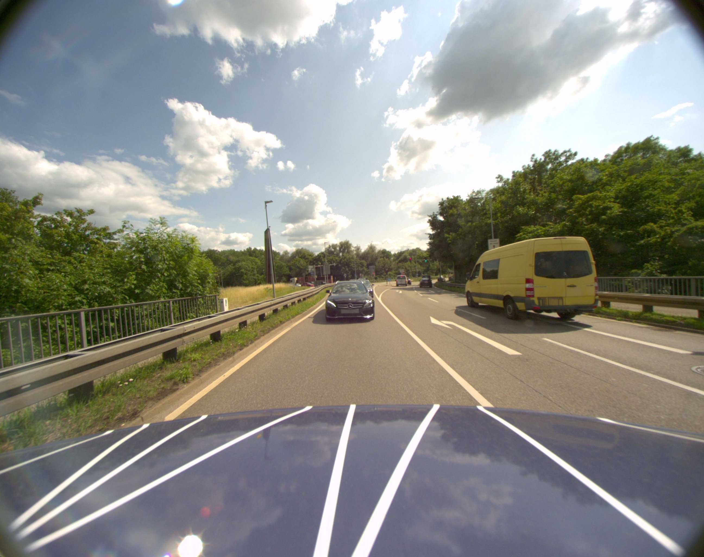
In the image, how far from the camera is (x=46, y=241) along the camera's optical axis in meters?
9.53

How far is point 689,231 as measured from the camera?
1046 cm

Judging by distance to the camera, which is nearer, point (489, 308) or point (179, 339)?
point (179, 339)

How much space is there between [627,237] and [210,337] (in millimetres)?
24502

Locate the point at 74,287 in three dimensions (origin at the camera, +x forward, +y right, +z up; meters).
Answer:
(6.49, -7.33, -0.17)

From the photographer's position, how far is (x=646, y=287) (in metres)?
11.9

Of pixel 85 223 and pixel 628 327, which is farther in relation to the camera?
pixel 85 223

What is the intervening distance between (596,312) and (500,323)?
2.61 meters

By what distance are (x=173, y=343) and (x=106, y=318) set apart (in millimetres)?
5527

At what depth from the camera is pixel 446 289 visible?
2925 centimetres

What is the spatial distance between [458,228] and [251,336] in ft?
104

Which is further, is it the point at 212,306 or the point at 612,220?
the point at 612,220

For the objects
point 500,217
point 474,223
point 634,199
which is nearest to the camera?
point 634,199

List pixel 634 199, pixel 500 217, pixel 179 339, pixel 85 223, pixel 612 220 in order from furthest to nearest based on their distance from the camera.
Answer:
pixel 500 217 → pixel 634 199 → pixel 612 220 → pixel 85 223 → pixel 179 339

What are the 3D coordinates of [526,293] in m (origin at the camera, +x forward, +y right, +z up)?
(7.50, 5.24, -0.38)

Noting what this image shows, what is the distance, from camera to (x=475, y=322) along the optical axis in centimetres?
908

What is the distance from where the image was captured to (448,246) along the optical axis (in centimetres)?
3424

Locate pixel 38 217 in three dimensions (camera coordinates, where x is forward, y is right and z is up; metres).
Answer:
(9.57, -12.17, 2.47)

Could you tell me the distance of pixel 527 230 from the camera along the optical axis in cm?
1704

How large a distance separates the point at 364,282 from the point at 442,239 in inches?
674

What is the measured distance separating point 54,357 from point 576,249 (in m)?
12.5

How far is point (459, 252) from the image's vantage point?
87.4ft

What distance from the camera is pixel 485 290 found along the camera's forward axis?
10224 millimetres
